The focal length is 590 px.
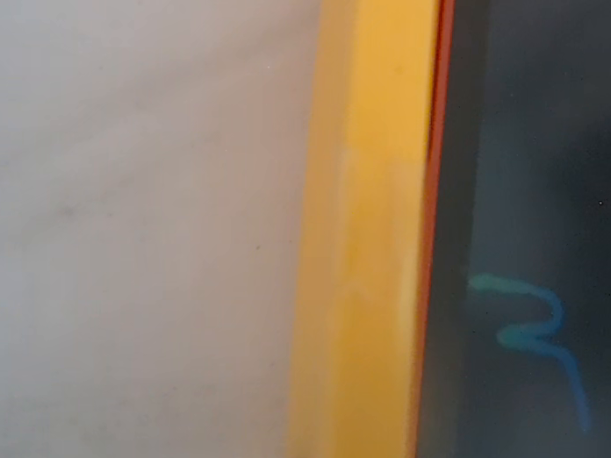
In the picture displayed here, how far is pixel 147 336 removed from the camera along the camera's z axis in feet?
0.39

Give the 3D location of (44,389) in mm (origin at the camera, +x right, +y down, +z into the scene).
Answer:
(-47, 26, 115)

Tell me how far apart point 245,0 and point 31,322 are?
7.1 centimetres

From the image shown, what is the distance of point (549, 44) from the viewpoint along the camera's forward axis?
0.12 metres

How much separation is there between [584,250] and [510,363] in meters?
0.03

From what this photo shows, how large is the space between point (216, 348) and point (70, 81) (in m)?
0.06

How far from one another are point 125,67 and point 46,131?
0.059 feet

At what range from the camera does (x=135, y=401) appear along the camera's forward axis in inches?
4.68

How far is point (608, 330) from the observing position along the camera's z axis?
12.5 cm

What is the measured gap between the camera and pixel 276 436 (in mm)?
126

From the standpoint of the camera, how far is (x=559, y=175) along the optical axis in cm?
12.1

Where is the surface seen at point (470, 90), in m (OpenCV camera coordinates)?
(0.033, -0.026, 0.114)

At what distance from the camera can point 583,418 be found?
0.12m

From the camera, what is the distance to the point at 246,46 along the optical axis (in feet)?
0.40

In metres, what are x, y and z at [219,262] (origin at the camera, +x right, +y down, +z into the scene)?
(-0.017, 0.006, 0.121)

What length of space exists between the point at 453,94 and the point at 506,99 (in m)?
0.01

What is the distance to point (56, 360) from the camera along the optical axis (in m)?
0.12

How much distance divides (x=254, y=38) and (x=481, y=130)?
0.164 ft
